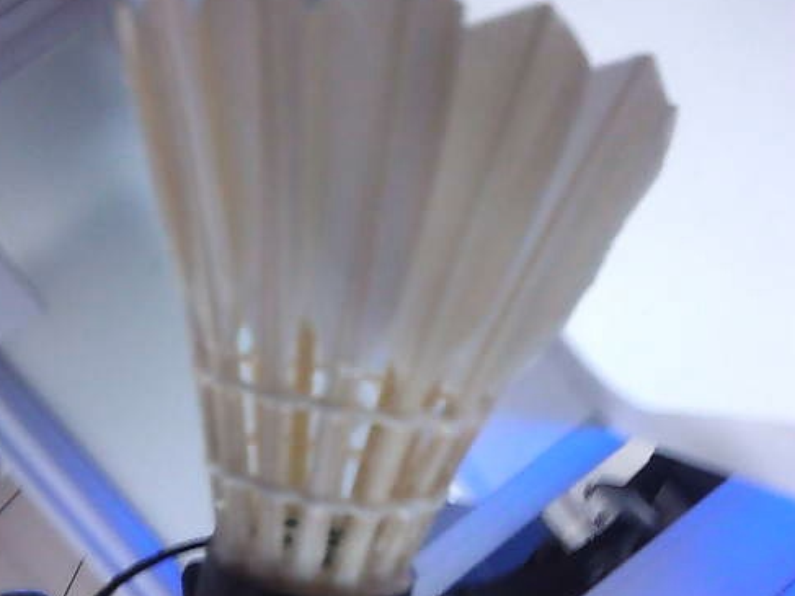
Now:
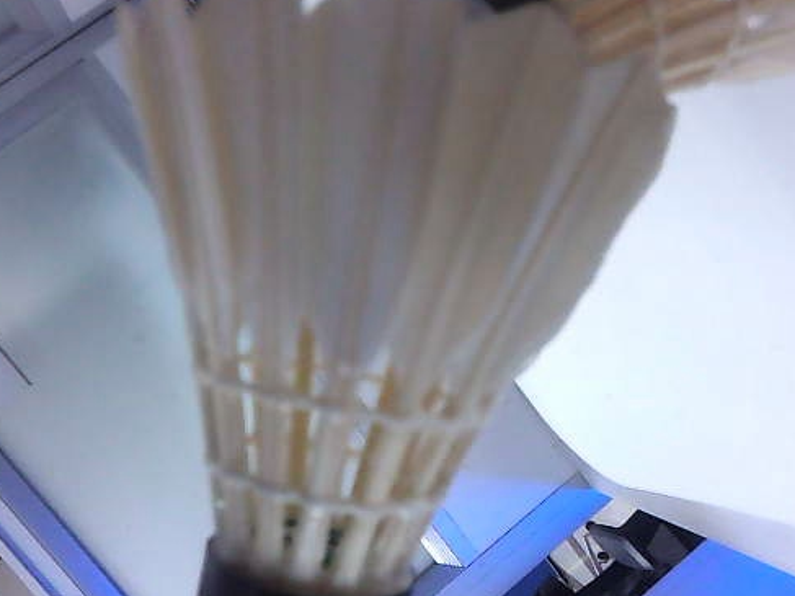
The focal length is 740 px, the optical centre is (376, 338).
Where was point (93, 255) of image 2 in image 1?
[109, 183]
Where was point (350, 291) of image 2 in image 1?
moved
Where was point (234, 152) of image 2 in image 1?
moved
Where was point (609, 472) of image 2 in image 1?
[637, 397]
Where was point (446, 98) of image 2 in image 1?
moved
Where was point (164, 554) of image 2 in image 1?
[177, 485]
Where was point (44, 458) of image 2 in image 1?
[59, 386]
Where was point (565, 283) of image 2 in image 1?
on the gripper
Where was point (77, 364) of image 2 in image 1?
[92, 294]
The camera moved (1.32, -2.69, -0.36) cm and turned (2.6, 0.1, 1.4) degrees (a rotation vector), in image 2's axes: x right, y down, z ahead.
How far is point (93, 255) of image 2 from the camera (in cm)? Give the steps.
Match in image 1: (109, 183)
Lens distortion: small
Corrected for the turn = (109, 183) rotated by (-2.6, -0.1, -1.4) degrees = (106, 224)
Shift in y = 224 - 255 = -31 px
Pixels from centre = 224 - 338 = -114 px
Depth = (focal length * move down - pixels from centre * move ahead) / shift = (740 * (-2.69) - (-114) * (-0.36)) / (-31) = (-1990.6 - 41.04) / (-31) = -2031.64 / (-31) = 65.5 cm
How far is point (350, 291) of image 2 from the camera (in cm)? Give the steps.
Match in image 1: it moved, so can't triangulate
Depth ≈ 6.8 cm
